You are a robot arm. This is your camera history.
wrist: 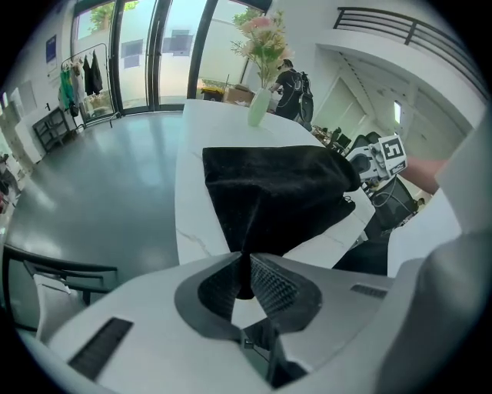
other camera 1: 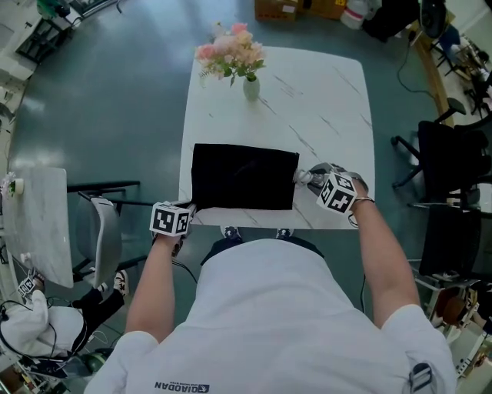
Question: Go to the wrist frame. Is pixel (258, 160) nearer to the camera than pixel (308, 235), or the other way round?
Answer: pixel (308, 235)

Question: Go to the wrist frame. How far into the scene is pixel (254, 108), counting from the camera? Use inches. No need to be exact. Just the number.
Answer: 12

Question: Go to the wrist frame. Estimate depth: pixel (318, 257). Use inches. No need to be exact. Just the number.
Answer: 6

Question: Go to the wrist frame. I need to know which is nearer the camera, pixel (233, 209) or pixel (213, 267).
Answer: pixel (213, 267)

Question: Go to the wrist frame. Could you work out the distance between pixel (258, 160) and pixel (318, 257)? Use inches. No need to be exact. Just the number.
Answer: 8

